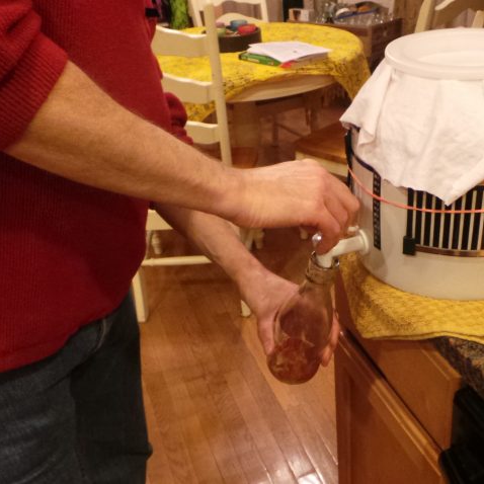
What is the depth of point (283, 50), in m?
2.12
